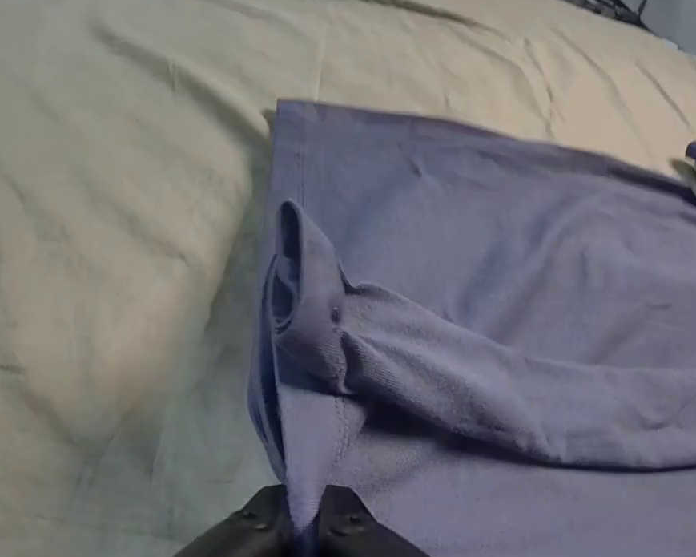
**Question:** What margin of depth does pixel (549, 106) have over pixel (327, 120)? A rough figure will do. Tell me briefly.
**Answer:** Depth difference is 4 inches.

**Question:** Depth to pixel (426, 537), please. A rough figure will do. Tell me briefly.
**Answer:** I'd estimate 6 inches.

**Question:** For pixel (38, 111) and pixel (418, 518), which is farther from the camera? Tell me briefly.
**Answer:** Pixel (38, 111) lies farther out.

**Question:** How far from the camera would you say pixel (101, 498) is? A rough figure will do. Tell me briefly.
**Answer:** Roughly 6 inches from the viewpoint.

**Question:** How far does the camera sit from pixel (18, 238)? A rough figure will do. Tell me briefly.
**Answer:** Pixel (18, 238) sits about 9 inches away.

